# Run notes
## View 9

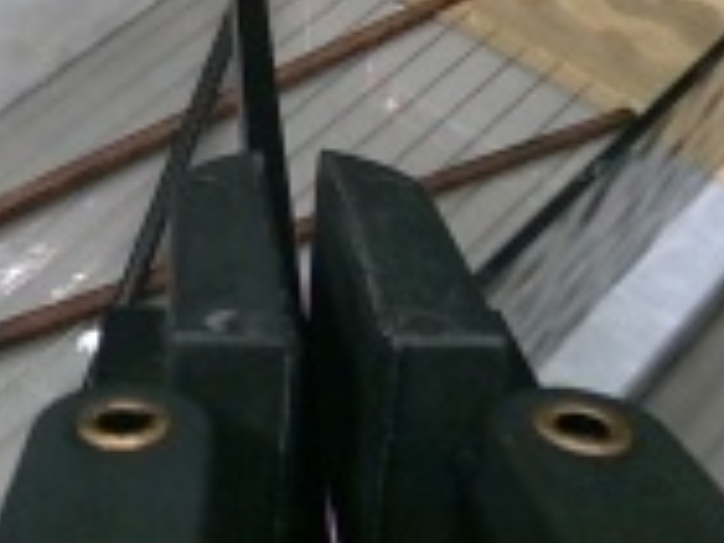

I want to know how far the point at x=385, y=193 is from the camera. 97 millimeters
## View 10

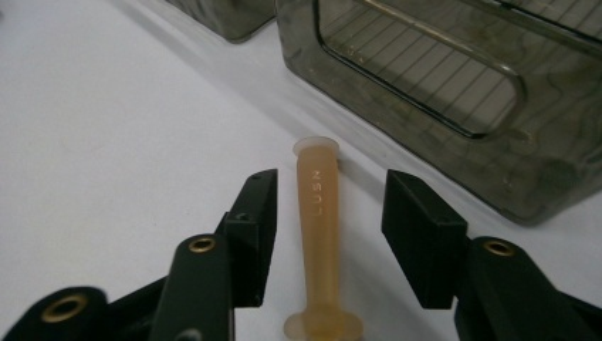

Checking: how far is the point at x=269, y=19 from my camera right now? 204 millimeters
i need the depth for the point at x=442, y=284 72 millimeters
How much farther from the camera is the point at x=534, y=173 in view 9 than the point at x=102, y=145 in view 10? 117 millimeters
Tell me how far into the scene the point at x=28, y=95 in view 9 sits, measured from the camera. 297 millimeters
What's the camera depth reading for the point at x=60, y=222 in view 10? 151 millimeters
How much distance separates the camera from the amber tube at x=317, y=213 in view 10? 126 millimeters
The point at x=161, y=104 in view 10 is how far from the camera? 182 millimeters
